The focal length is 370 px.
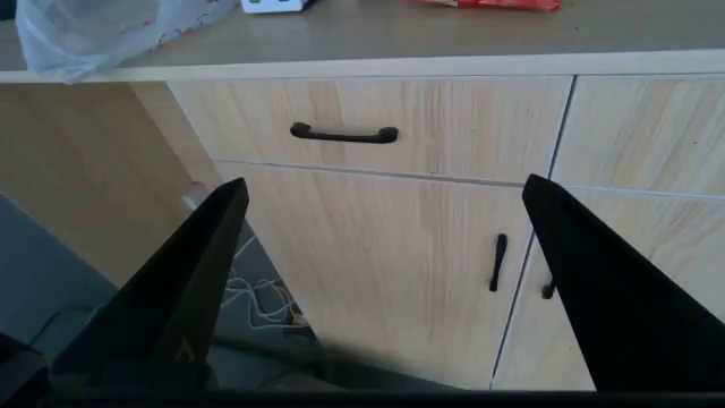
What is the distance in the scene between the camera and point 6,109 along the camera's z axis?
905mm
